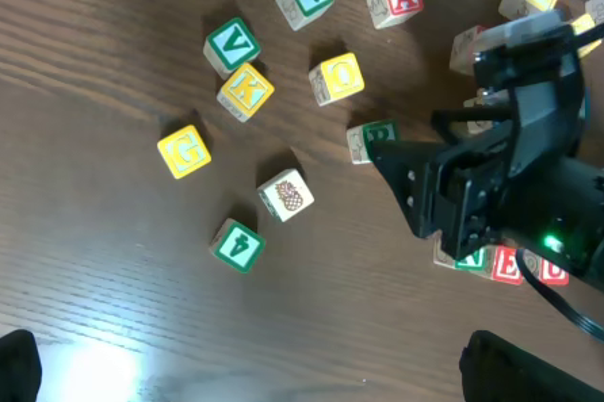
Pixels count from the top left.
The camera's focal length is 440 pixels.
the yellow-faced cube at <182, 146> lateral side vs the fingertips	Left
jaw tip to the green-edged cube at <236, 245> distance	232mm
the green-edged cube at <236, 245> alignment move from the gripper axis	7mm left, 101mm down
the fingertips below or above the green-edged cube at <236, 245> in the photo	Below
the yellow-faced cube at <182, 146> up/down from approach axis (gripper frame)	32mm down
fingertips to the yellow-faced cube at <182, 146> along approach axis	231mm
